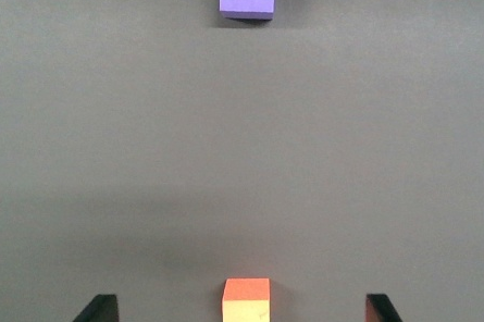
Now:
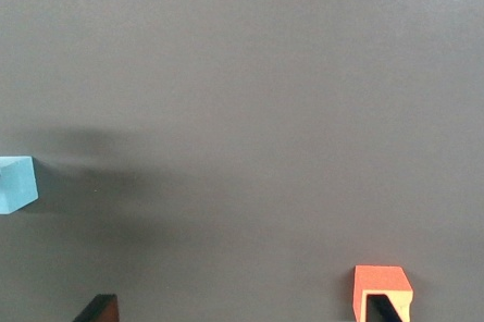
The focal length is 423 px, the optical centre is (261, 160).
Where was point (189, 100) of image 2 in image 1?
[59, 129]
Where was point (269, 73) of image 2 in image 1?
[130, 102]
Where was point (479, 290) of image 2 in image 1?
[343, 298]
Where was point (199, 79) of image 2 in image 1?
[67, 109]
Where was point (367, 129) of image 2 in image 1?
[223, 151]
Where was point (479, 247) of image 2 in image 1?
[338, 257]
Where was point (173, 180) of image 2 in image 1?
[49, 203]
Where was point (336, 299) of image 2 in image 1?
[211, 312]
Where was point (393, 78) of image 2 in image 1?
[243, 104]
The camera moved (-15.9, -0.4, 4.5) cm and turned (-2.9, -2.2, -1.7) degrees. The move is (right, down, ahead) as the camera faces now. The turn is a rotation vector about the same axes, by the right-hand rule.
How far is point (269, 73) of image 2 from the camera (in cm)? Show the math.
Match in image 1: (130, 102)
Lens distortion: small
With the camera's turn undone = (130, 102) rotated by (2.9, 2.2, 1.7) degrees = (149, 77)
Shift in x = 149 − 269 = -120 px
Pixels from centre = 149 − 261 = -112 px
Depth = (focal length × move right − pixels from centre × move ahead) ÷ shift = (423 × (-15.9) − (-112) × 4.5) ÷ (-120) = (-6725.7 − (-504)) ÷ (-120) = -6221.7 ÷ (-120) = 51.8 cm
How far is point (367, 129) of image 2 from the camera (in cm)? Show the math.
Match in image 1: (223, 151)
Lens distortion: small
With the camera's turn undone = (223, 151) rotated by (2.9, 2.2, 1.7) degrees = (240, 129)
Shift in x = 240 − 367 = -127 px
Pixels from centre = 240 − 261 = -21 px
Depth = (focal length × move right − pixels from centre × move ahead) ÷ shift = (423 × (-15.9) − (-21) × 4.5) ÷ (-127) = (-6725.7 − (-94.5)) ÷ (-127) = -6631.2 ÷ (-127) = 52.2 cm
